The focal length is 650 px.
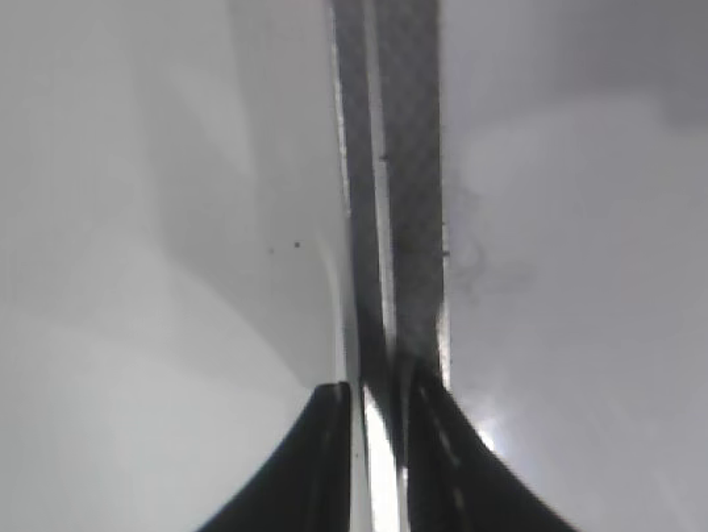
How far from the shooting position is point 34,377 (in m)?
0.12

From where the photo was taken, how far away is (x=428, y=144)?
0.11 m

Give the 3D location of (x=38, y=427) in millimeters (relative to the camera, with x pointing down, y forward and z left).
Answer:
(31, 128, 61)

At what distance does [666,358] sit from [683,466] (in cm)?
2.7

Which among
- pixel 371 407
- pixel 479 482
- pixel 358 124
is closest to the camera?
pixel 479 482

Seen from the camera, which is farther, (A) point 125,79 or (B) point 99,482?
(B) point 99,482

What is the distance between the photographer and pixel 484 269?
0.12m

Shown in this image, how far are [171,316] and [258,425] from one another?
1.10 inches

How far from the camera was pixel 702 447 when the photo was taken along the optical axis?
12.9cm

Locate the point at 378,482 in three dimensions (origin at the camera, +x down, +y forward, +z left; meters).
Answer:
(0.044, 0.133, -0.005)

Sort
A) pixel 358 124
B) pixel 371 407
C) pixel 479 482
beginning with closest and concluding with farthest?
pixel 479 482 < pixel 358 124 < pixel 371 407

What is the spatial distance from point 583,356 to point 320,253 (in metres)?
0.05

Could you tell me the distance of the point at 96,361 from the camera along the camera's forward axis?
0.399 ft

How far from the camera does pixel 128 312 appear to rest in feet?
0.39

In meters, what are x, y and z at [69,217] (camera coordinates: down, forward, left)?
(-0.008, 0.110, 0.048)

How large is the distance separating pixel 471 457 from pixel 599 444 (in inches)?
2.05

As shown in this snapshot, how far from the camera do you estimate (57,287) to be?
116 millimetres

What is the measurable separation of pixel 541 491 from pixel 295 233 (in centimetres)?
7.4

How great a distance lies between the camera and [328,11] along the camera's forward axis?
98mm

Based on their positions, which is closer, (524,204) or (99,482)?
(524,204)

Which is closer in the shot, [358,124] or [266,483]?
[266,483]

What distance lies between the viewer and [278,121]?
0.10m

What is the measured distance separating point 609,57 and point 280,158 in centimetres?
5.4
